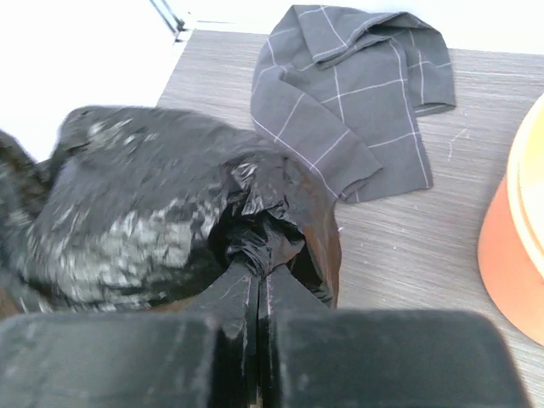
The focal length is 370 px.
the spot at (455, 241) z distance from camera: 47.1 cm.
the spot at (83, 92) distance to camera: 66.6 cm.
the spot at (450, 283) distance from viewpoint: 45.6 cm.
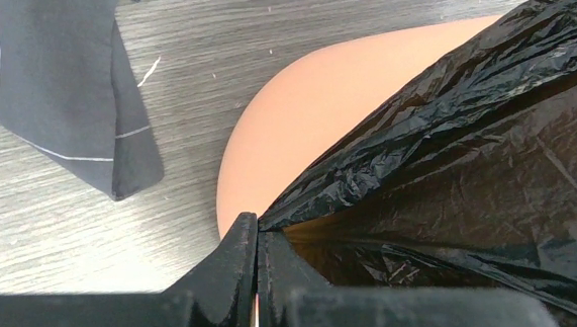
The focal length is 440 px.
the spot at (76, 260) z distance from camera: 26.5 cm.
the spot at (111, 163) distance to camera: 23.5 cm.
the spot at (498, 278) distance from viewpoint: 10.8 cm.
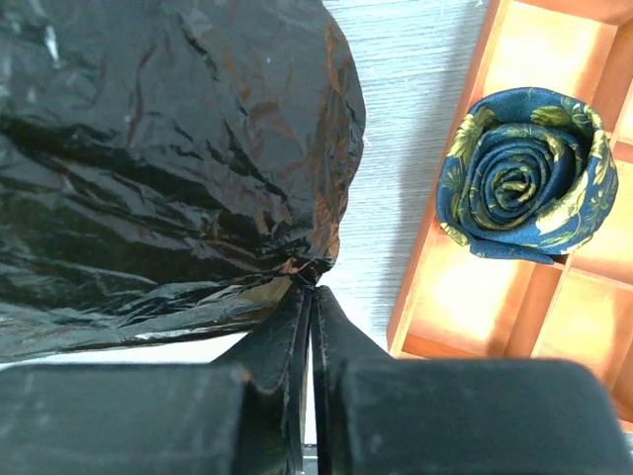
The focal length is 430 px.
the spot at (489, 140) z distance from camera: 27.4 cm.
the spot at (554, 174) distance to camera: 23.5 cm.
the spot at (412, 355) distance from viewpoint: 28.9 cm.
